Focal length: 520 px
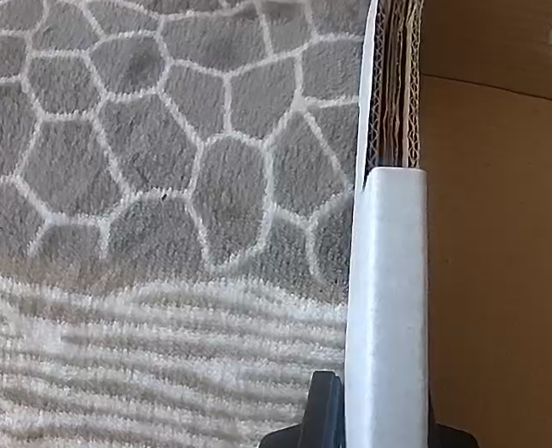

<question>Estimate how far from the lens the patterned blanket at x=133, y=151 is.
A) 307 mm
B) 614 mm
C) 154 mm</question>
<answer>C</answer>
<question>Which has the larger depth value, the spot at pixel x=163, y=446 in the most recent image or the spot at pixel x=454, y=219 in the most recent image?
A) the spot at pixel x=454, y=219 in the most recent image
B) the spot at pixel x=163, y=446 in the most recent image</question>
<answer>A</answer>
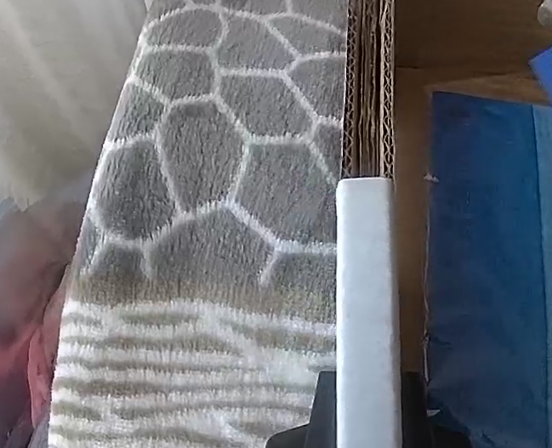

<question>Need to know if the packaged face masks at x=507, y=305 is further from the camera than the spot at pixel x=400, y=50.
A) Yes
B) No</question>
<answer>B</answer>
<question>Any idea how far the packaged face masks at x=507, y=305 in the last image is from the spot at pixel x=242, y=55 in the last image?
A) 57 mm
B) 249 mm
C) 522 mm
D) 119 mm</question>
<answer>D</answer>
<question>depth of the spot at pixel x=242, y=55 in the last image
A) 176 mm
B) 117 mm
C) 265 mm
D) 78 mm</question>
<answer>A</answer>
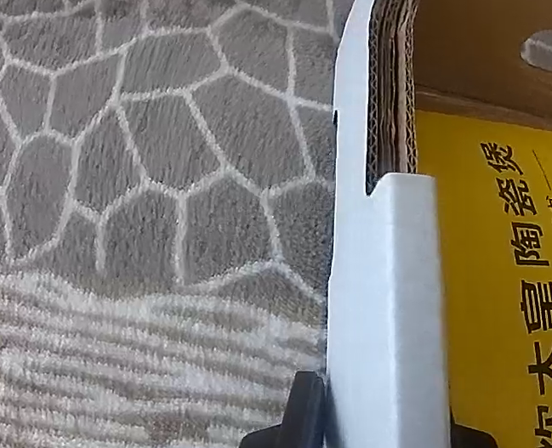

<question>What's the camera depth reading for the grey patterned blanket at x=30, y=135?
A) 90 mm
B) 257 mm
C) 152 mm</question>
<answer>C</answer>
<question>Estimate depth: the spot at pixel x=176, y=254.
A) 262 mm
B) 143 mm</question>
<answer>B</answer>
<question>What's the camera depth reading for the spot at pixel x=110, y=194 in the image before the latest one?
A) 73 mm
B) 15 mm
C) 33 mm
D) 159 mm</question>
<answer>D</answer>
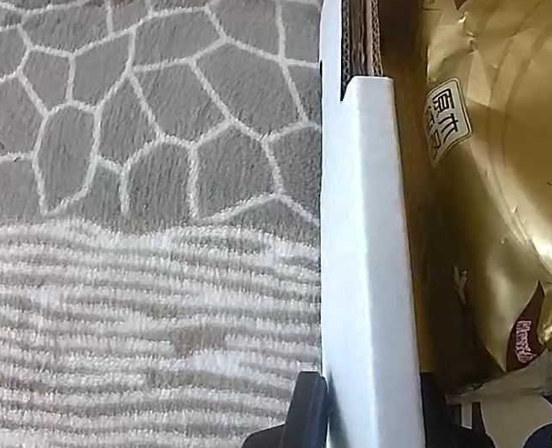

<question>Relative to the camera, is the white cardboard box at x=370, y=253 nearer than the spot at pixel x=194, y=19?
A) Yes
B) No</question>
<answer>A</answer>
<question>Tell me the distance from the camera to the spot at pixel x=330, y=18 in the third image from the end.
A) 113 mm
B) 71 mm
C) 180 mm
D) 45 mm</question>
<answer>C</answer>
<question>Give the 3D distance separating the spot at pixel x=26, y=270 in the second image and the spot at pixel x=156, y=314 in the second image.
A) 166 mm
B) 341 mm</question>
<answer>B</answer>
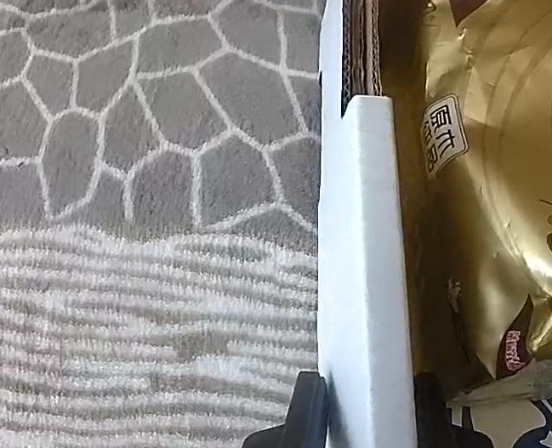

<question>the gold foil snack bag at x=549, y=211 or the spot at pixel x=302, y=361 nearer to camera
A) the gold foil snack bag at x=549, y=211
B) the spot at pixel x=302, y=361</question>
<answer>A</answer>
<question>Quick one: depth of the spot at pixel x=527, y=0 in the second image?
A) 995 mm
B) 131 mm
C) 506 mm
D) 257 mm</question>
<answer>B</answer>
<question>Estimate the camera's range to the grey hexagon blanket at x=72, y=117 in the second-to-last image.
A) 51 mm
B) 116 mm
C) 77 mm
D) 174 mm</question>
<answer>D</answer>
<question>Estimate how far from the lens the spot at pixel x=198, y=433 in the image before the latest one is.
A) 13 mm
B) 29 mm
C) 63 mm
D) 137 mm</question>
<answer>D</answer>
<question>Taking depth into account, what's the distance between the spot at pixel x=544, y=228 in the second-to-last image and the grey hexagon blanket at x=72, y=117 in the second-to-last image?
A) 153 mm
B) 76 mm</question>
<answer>A</answer>
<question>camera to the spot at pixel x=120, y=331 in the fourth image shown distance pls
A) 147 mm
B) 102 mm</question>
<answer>A</answer>
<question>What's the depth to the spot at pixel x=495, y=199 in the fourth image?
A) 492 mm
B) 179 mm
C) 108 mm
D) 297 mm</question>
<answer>C</answer>
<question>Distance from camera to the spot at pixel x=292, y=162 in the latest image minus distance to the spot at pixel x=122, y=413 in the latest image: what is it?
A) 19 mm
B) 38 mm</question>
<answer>B</answer>
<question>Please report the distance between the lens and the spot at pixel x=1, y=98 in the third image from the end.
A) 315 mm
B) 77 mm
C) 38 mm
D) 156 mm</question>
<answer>D</answer>
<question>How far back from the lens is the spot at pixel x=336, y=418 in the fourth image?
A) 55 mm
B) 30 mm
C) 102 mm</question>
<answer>C</answer>
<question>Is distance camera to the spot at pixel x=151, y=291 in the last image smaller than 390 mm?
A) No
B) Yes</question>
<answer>B</answer>
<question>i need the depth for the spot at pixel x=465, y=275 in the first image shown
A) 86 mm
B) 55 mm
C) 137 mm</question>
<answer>C</answer>
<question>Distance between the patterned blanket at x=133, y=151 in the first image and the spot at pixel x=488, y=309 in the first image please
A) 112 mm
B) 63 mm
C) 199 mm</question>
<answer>A</answer>
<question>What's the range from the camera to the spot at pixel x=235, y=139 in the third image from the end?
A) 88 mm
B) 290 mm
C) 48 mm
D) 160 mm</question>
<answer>D</answer>
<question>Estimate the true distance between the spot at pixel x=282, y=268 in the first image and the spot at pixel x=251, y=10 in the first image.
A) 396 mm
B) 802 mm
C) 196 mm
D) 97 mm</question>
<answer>D</answer>
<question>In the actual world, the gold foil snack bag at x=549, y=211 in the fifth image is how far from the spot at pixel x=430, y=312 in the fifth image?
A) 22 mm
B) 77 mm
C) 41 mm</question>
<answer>C</answer>
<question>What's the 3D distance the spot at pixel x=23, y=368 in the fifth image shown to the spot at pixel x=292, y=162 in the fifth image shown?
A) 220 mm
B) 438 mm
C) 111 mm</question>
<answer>C</answer>
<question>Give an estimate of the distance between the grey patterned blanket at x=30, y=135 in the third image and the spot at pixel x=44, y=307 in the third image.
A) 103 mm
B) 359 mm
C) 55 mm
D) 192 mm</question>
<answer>C</answer>
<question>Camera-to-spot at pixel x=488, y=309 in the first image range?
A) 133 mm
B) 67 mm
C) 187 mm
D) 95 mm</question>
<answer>A</answer>
